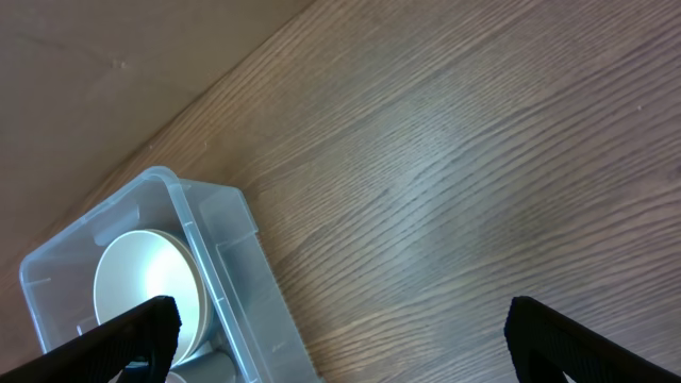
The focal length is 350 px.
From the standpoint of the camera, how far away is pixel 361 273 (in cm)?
41.6

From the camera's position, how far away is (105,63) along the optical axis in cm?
36.1

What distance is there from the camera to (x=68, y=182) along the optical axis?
20.75 inches

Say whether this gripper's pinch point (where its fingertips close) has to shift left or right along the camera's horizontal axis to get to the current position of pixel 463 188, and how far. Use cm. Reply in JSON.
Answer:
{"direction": "right", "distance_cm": 13.7}

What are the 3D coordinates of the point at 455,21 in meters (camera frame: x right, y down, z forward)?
(0.130, -0.184, 0.376)

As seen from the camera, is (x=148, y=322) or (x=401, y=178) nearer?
(x=148, y=322)

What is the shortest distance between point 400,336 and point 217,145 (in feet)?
1.146

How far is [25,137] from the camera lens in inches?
15.69

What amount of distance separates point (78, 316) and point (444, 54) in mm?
566

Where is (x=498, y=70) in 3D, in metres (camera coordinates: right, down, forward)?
(0.169, -0.126, 0.361)

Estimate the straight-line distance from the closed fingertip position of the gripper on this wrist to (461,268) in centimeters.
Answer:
31.6

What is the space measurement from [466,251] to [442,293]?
5.4 centimetres

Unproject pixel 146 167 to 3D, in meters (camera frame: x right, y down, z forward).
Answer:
(-0.299, -0.035, 0.537)

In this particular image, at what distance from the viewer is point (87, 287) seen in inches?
18.78

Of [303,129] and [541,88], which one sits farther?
[303,129]

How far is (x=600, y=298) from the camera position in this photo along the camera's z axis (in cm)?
33.1

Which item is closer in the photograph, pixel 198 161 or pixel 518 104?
pixel 518 104

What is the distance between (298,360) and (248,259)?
5.59 inches

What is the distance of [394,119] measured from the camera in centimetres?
40.1

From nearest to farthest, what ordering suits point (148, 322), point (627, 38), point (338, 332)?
point (148, 322), point (627, 38), point (338, 332)

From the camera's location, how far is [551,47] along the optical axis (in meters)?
0.344

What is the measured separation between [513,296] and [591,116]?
0.639 feet

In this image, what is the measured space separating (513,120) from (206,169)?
0.398 meters

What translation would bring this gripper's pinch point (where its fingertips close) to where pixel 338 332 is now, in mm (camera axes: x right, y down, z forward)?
(2, 141, 331)

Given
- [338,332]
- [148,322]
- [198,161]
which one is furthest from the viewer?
[198,161]

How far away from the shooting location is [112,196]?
0.375m

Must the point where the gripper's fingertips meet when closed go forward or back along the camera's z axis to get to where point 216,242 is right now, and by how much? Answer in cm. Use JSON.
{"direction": "forward", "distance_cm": 28.2}
